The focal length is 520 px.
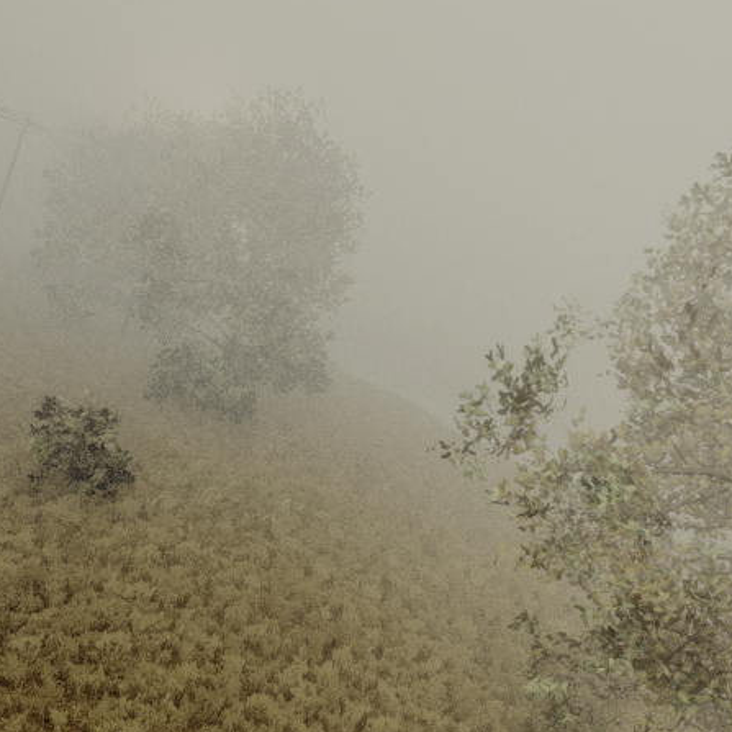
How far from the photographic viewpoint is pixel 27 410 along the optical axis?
19250 mm

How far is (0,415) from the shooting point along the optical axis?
17.8 metres

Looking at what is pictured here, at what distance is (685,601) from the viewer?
23.3 feet

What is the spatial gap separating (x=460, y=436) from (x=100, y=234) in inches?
1019

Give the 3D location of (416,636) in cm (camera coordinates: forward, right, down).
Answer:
(1250, 122, 658)

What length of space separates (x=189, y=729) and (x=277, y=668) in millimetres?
1987

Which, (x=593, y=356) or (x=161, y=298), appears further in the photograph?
(x=593, y=356)

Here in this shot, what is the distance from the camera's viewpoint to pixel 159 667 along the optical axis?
9.66 metres

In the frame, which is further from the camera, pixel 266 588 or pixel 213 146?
pixel 213 146

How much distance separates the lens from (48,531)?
1262cm

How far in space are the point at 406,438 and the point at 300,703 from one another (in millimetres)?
22346

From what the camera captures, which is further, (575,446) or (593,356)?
(593,356)

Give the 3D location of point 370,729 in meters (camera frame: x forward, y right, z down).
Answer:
(9.71, 0.08, 6.93)

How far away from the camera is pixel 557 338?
33.4 feet

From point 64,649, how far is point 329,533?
8.93m

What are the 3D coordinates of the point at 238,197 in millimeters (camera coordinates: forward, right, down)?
(23733, -5769, -7515)

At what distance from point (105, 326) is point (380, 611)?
3017cm

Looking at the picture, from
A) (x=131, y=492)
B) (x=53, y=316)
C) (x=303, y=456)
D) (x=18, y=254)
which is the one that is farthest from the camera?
(x=18, y=254)

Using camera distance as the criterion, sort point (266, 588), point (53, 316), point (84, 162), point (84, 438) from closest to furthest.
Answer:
point (266, 588) < point (84, 438) < point (84, 162) < point (53, 316)

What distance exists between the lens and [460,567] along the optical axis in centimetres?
1762

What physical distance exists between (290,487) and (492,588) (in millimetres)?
7958
